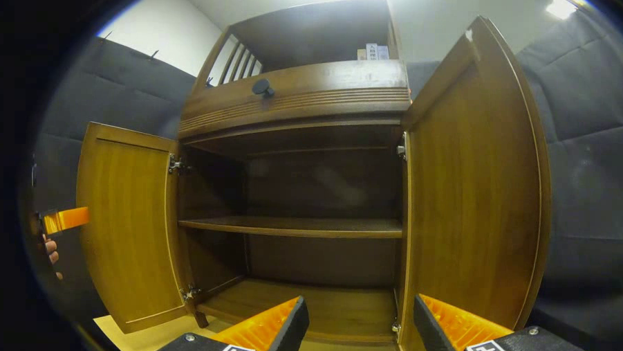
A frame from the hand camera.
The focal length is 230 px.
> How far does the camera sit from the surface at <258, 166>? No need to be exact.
0.82 m
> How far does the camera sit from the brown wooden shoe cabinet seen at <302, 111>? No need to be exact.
0.43 m
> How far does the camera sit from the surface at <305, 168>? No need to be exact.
0.77 m
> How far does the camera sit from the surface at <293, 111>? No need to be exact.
0.43 m
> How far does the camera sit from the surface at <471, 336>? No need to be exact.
0.05 m
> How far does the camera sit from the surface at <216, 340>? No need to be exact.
0.06 m
